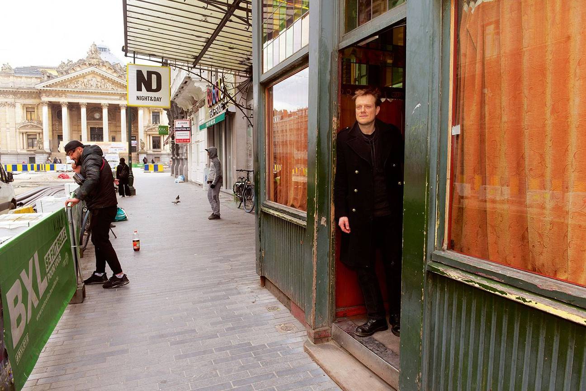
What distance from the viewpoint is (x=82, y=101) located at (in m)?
77.9

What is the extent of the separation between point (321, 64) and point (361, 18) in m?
0.51

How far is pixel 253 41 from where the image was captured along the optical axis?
16.9 ft

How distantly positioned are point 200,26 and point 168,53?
8.21ft

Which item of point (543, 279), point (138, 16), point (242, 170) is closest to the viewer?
point (543, 279)

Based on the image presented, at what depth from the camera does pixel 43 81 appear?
75375mm

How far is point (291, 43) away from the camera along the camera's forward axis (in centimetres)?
427

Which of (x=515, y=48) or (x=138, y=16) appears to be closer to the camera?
(x=515, y=48)

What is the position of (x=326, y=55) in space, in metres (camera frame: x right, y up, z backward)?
(0.30, 1.25, -3.43)

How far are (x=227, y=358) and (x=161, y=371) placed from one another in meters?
0.57

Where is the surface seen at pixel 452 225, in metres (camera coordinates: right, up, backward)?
(0.93, -0.18, -2.24)

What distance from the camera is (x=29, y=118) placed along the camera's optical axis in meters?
78.5

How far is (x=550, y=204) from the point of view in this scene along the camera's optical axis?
176 cm

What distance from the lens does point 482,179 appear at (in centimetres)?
209

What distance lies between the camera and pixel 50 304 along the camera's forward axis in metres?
3.76

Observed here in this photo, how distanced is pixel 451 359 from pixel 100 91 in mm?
89057

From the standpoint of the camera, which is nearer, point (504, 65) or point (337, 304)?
point (504, 65)

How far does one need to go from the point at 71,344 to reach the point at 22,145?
90094 mm

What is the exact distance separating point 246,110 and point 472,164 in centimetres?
1384

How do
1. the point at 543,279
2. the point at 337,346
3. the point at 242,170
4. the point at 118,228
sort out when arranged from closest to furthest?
the point at 543,279
the point at 337,346
the point at 118,228
the point at 242,170

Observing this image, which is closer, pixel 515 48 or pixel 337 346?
pixel 515 48

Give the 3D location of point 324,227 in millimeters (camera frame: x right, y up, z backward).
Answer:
(290, -299, -3549)

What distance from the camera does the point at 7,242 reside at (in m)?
2.81
